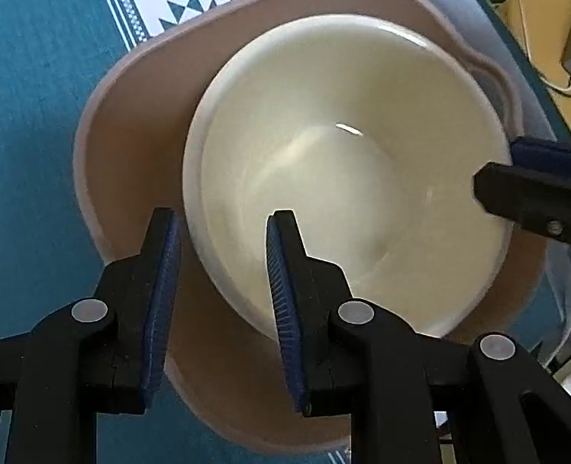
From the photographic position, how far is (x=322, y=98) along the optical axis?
167 mm

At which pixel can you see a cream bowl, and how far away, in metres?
[349, 165], 0.180 metres

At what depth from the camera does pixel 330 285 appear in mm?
95

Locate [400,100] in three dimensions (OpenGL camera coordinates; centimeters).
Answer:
(4.4, 4.7, -16.6)

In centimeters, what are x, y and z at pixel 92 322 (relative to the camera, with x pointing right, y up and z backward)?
(-3.2, -1.7, -7.6)

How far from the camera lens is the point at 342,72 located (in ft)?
0.52

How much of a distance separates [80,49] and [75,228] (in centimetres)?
9.5

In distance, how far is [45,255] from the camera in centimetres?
21.4

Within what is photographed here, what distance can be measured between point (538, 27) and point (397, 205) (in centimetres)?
80.5

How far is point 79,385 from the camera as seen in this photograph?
6.5cm

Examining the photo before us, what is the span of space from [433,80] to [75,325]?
14.0 cm

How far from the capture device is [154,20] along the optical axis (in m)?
0.22

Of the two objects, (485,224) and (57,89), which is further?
(57,89)

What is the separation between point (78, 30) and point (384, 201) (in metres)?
0.18

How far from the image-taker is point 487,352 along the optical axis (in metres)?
0.07

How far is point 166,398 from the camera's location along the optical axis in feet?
0.69

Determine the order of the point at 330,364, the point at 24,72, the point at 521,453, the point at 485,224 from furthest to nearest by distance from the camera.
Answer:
the point at 24,72 > the point at 485,224 > the point at 330,364 > the point at 521,453

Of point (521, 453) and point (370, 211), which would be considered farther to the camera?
point (370, 211)
